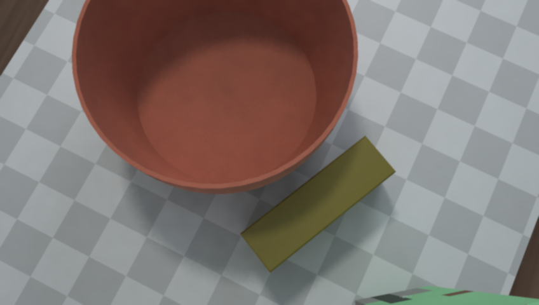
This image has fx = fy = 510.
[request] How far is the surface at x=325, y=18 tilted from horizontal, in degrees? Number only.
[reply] 82
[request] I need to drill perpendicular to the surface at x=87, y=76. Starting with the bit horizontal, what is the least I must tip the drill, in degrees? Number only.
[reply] 3
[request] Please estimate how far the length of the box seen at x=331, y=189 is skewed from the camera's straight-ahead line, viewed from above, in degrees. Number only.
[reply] 52
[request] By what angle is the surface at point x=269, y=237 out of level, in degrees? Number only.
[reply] 0
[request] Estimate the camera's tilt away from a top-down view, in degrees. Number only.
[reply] 13
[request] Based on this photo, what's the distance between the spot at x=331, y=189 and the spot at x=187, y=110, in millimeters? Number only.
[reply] 97
